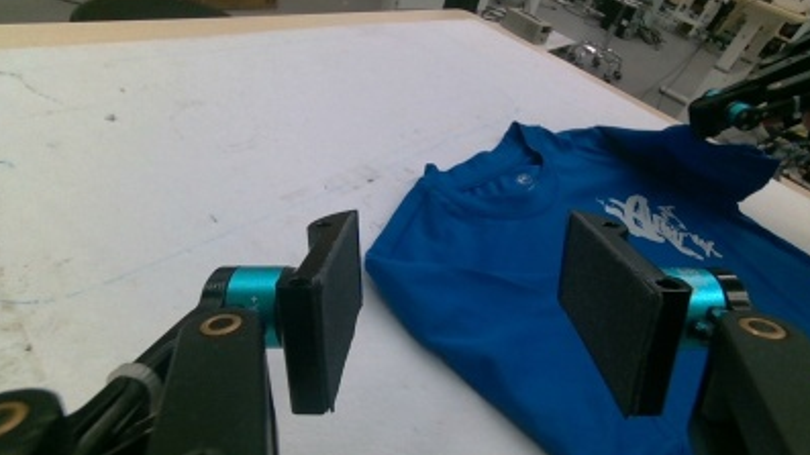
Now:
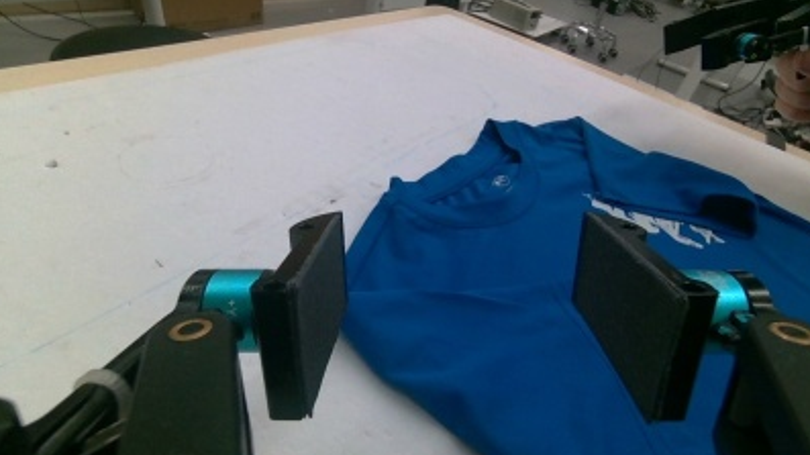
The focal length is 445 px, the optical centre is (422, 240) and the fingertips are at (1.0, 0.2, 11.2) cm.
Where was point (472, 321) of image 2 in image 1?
[498, 299]
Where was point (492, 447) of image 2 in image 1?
[516, 407]
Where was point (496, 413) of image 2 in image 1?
[521, 378]
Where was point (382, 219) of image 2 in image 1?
[418, 200]
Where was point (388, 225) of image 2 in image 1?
[423, 206]
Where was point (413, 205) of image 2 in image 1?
[445, 191]
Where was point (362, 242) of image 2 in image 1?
[399, 220]
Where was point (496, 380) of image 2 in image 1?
[520, 351]
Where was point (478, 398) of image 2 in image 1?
[505, 364]
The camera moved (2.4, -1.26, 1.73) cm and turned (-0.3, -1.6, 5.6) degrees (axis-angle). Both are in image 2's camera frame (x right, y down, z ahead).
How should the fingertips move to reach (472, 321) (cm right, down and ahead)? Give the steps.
Match in image 1: (498, 299)
Lens distortion: small
Corrected for the turn = (498, 299) rotated by (0.3, 1.6, -5.6) degrees = (516, 289)
Disparity in x = 516 - 472 = 44 px
Pixels from centre = 516 - 422 = 94 px
Depth = (focal length * move right - pixels from centre * move ahead) / disparity = (445 * 2.4 - 94 * 1.73) / 44 = (1068 - 162.62) / 44 = 905.38 / 44 = 20.6 cm
Right of the camera = (x - centre x) * depth / focal length = (472 - 422) * 20.6 / 445 = 2.3 cm
Down from the camera = (y - centre y) * depth / focal length = (321 - 240) * 20.6 / 445 = 3.7 cm
Offset = (right, down, depth) - fingertips = (2.3, 3.7, 20.6) - (1.0, 0.2, 11.2) = (1.3, 3.5, 9.4) cm
Between the fingers? no
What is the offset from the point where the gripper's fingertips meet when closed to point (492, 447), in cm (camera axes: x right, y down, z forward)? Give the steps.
Match in image 1: (516, 407)
Lens distortion: small
Corrected for the turn = (516, 407) rotated by (0.3, 1.6, -5.6) degrees = (545, 395)
Disparity in x = 545 - 492 = 53 px
Pixels from centre = 545 - 422 = 123 px
Depth = (focal length * move right - pixels from centre * move ahead) / disparity = (445 * 2.4 - 123 * 1.73) / 53 = (1068 - 212.79) / 53 = 855.21 / 53 = 16.1 cm
Right of the camera = (x - centre x) * depth / focal length = (492 - 422) * 16.1 / 445 = 2.5 cm
Down from the camera = (y - centre y) * depth / focal length = (447 - 240) * 16.1 / 445 = 7.5 cm
Offset = (right, down, depth) - fingertips = (2.5, 7.5, 16.1) - (1.0, 0.2, 11.2) = (1.5, 7.3, 4.9) cm
Between the fingers? no
